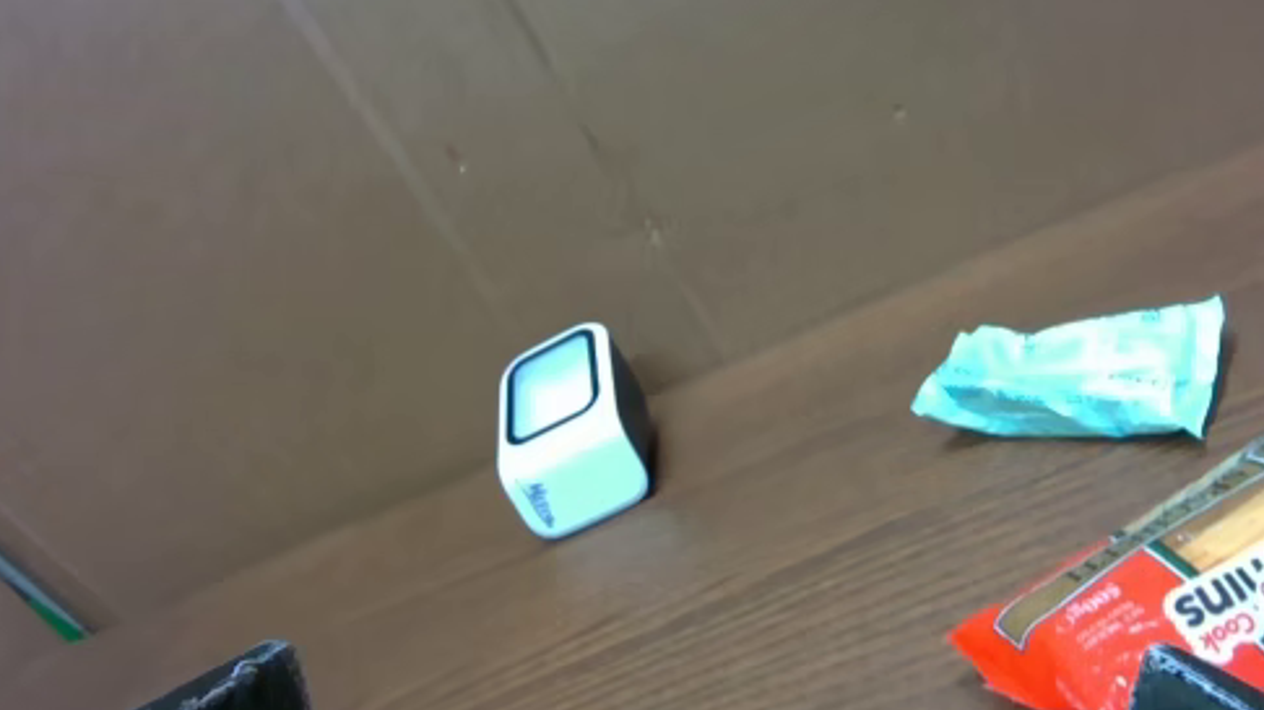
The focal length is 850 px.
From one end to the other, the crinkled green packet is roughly 0.123 metres.
